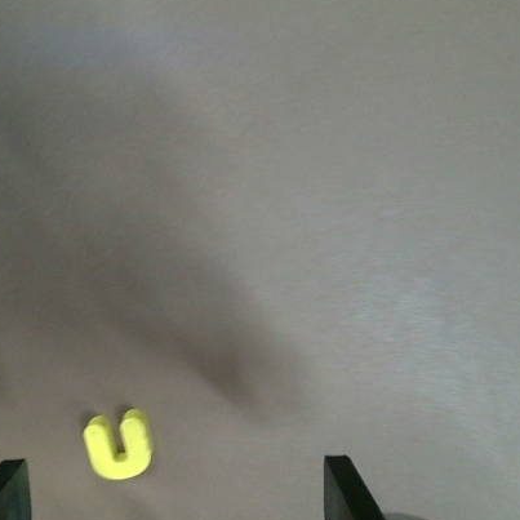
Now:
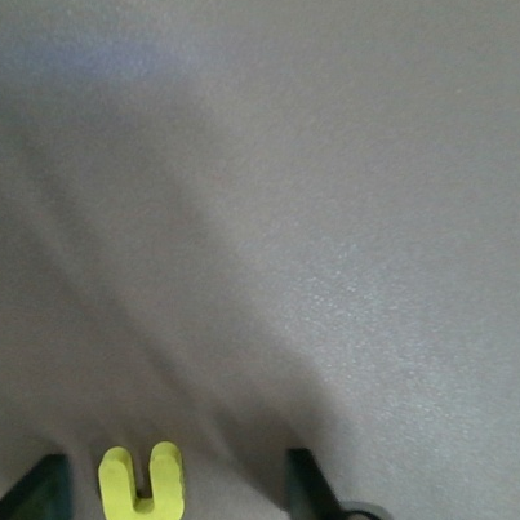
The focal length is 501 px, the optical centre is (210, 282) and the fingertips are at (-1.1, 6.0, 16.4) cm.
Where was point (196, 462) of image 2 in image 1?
[166, 416]
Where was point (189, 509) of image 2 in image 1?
[157, 455]
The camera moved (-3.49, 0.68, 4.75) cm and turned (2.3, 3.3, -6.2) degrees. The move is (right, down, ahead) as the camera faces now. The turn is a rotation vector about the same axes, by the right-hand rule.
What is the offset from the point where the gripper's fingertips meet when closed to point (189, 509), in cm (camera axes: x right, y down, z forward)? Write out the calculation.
Same point in image 1: (157, 455)
Lens distortion: small
Corrected for the turn = (157, 455) rotated by (-2.3, -3.3, 6.2) degrees = (107, 471)
Shift in x = 107 - 189 = -82 px
Pixels from centre = 107 - 210 = -103 px
Depth = (focal length * move right - pixels from centre * move ahead) / shift = (501 * (-3.49) - (-103) * 4.75) / (-82) = (-1748.49 - (-489.25)) / (-82) = -1259.24 / (-82) = 15.4 cm
Right of the camera = (x - centre x) * depth / focal length = (189 - 210) * 15.4 / 501 = -0.6 cm
Down from the camera = (y - centre y) * depth / focal length = (509 - 282) * 15.4 / 501 = 7.0 cm
Offset = (right, down, depth) - fingertips = (-0.6, 7.0, 15.4) - (-1.1, 6.0, 16.4) = (0.5, 1.0, -1.0) cm
Would the fingertips close on that exact spot? yes
